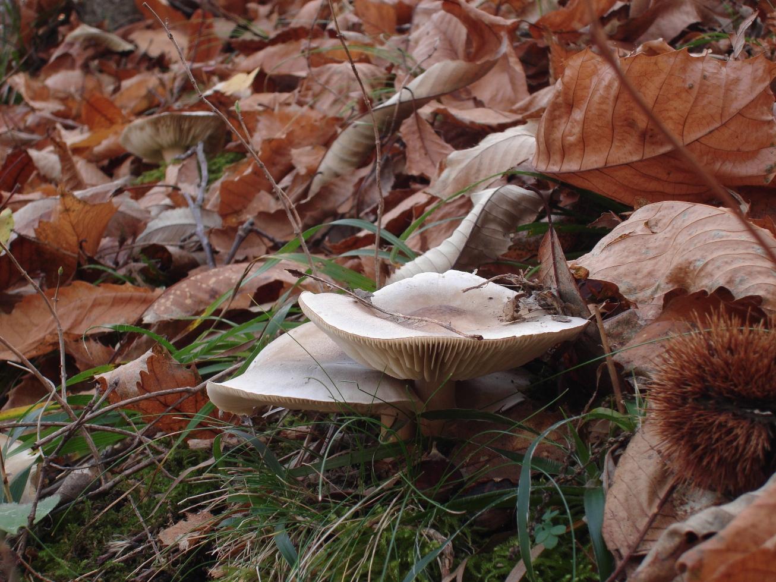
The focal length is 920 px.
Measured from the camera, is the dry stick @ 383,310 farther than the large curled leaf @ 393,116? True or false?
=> false
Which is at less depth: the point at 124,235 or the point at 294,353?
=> the point at 294,353
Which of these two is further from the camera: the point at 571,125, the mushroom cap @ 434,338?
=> the point at 571,125
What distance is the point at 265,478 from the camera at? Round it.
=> 30 cm
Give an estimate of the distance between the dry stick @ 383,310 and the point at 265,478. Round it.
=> 7 cm
